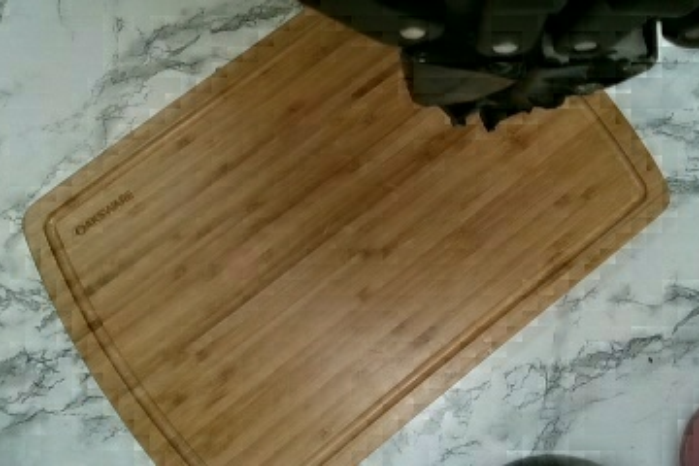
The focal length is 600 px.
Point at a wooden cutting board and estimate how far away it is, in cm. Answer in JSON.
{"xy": [336, 241], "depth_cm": 43.6}
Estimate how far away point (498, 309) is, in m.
0.43
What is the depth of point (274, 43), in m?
0.47
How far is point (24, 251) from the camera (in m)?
0.46
